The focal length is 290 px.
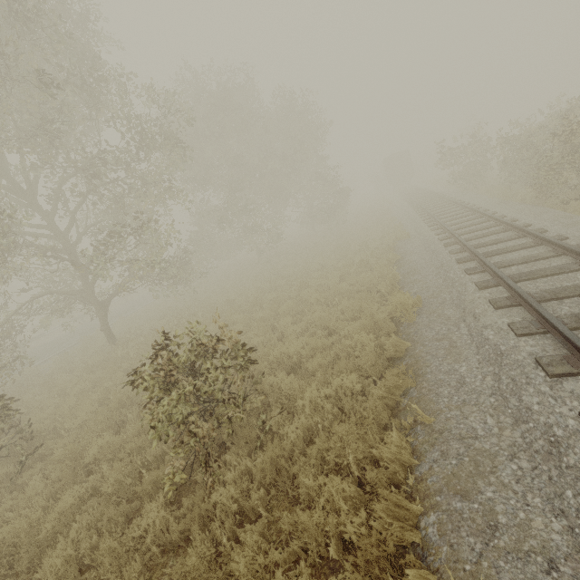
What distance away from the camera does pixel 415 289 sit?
8.14 metres

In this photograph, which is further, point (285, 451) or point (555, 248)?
point (555, 248)

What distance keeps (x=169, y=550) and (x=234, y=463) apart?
1.32 meters

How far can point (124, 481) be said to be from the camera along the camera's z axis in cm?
525

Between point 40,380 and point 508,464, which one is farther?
point 40,380

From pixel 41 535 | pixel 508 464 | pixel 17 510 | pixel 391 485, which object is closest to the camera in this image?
pixel 508 464

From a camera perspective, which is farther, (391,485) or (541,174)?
(541,174)

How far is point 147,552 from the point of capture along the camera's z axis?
4.13 m

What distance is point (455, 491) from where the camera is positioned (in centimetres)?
304

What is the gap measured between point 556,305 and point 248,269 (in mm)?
18408

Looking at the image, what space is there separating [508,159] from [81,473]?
2236cm

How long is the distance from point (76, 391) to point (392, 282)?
11.2m

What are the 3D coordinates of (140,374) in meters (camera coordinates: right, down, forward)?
(-2.43, 1.38, 4.73)

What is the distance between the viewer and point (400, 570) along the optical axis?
2.94m

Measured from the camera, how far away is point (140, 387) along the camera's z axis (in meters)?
4.56

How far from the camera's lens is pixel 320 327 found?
28.1 feet

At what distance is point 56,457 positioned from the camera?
6.61 m

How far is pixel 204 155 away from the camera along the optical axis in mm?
21688

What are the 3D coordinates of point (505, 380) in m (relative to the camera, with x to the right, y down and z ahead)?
(3.01, 1.26, 4.05)

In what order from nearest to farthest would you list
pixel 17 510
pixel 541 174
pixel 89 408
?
pixel 17 510, pixel 89 408, pixel 541 174
